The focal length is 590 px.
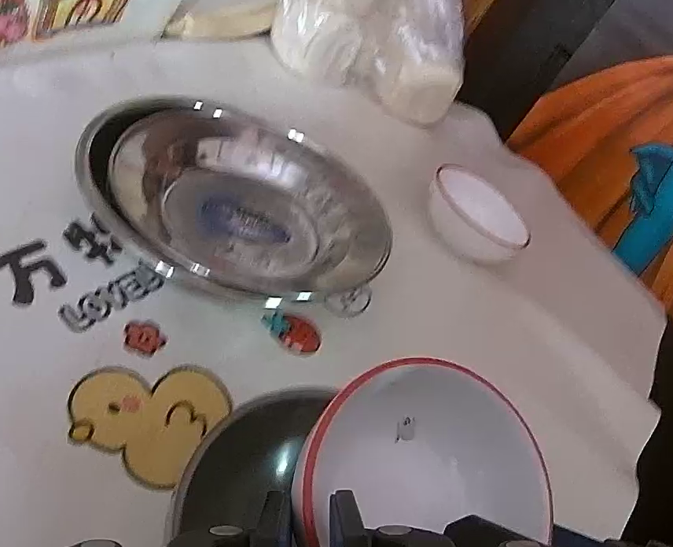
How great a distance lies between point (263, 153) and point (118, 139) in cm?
9.5

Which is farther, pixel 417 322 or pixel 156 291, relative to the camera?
pixel 417 322

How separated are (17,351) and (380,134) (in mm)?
388

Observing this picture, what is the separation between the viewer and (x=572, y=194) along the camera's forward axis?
896 mm

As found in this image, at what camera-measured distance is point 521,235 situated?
0.442 m

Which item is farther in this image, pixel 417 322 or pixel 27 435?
pixel 417 322

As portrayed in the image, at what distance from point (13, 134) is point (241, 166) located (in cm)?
13.8

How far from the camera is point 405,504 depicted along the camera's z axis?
0.593 ft

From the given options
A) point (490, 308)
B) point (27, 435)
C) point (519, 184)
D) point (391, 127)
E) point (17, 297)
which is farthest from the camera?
point (519, 184)

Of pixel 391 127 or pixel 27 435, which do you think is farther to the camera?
pixel 391 127

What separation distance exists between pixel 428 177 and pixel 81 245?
325mm

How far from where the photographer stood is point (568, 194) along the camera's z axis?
901 mm

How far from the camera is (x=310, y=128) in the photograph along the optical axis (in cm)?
46.3

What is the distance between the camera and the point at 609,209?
87.1 cm

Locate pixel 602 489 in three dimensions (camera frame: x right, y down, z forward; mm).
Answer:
(174, 133, 333)

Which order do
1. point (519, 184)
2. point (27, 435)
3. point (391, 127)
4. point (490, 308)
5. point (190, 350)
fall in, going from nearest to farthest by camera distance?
1. point (27, 435)
2. point (190, 350)
3. point (490, 308)
4. point (391, 127)
5. point (519, 184)

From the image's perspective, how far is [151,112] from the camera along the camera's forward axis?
1.053 feet

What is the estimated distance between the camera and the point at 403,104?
1.830 ft

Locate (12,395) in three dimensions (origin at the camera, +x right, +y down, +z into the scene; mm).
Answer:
(-123, 43, 196)

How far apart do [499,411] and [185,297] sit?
160 millimetres

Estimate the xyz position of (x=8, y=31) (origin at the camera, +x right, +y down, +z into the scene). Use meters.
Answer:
(-0.210, -0.168, 0.320)

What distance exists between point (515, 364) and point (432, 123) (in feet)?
0.982

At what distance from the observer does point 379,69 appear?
1.782 ft
